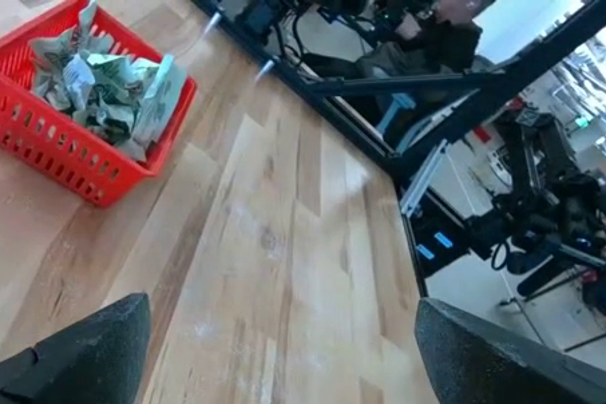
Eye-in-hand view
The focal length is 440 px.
Input: I need to center on the red basket at (28, 129). Shift left or right?
A. left B. right
Output: A.
Input: Please tell me how far I should go up or down in the gripper's own frame to center on the red basket at (28, 129).
A. 0.033 meters up B. 0.033 meters down
Output: A.
Input: Need depth of the red basket at (28, 129) from the camera.
A. 0.145 meters B. 0.252 meters
Output: B.
